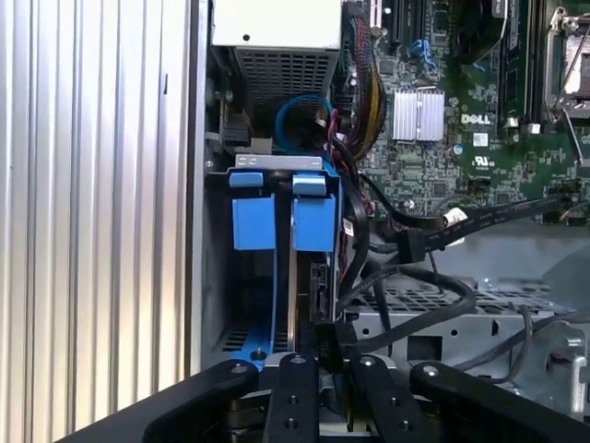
The distance between the lens and the spot at (125, 158) is 0.336 meters.
In this photo, of the spot at (306, 135) and the spot at (401, 75), the one closer to the camera is the spot at (306, 135).
Seen from the camera, the spot at (364, 133) lies at a depth of 0.255 meters.
Measured point to point, the spot at (364, 133) and the spot at (306, 135) are 0.041 meters apart.
The camera is separated from the spot at (34, 356) by 0.338 meters.
